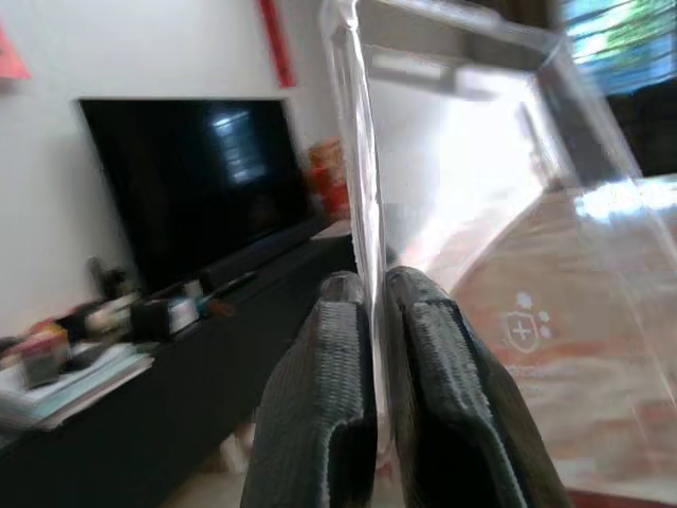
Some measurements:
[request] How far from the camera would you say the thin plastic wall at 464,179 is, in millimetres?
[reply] 146
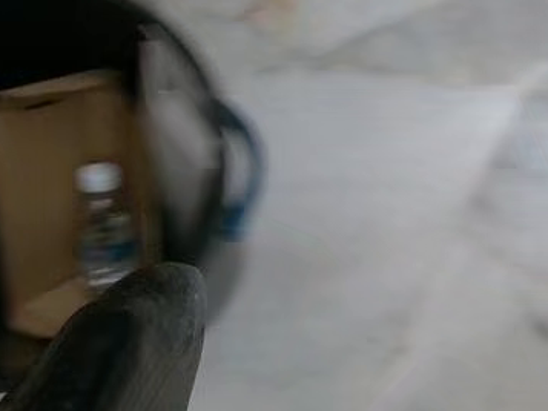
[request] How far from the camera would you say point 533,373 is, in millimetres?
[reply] 621
